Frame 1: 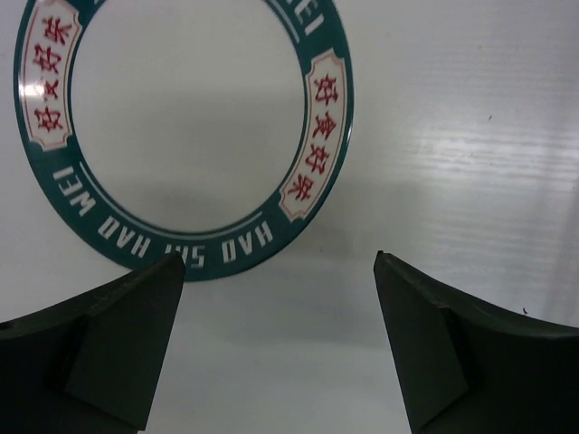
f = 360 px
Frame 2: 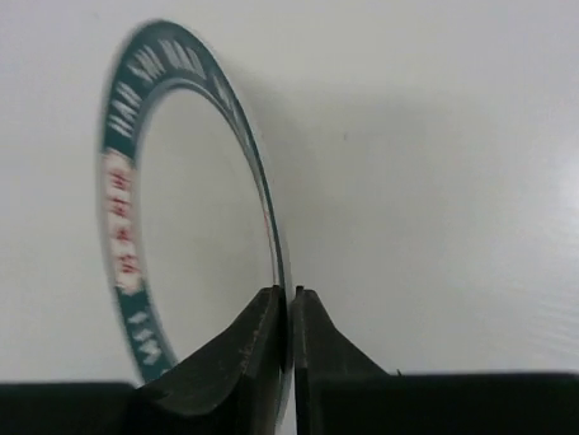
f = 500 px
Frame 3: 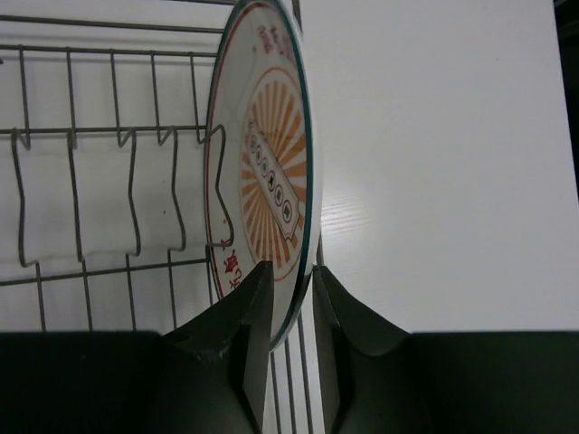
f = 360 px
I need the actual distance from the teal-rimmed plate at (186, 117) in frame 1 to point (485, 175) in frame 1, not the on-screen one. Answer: 5.9 inches
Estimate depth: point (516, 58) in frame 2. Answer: 7.5 inches
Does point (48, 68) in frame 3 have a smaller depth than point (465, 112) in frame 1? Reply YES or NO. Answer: NO
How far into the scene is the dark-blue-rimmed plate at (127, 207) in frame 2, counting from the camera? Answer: 8.8 inches
